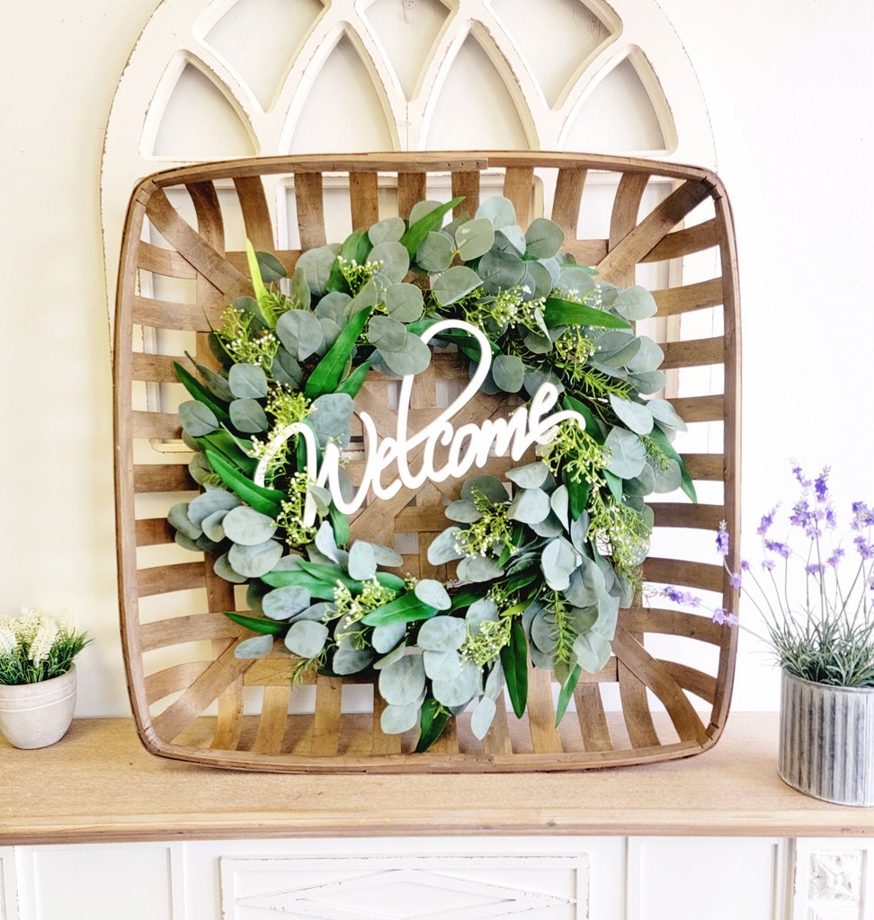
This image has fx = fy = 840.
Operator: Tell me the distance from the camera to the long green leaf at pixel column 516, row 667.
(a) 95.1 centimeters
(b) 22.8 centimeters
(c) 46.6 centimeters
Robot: (a)
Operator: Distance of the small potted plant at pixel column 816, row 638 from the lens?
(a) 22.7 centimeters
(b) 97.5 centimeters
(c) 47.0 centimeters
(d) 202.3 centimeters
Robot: (b)
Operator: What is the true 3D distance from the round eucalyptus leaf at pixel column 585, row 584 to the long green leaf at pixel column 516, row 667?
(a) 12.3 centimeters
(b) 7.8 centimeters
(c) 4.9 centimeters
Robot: (a)
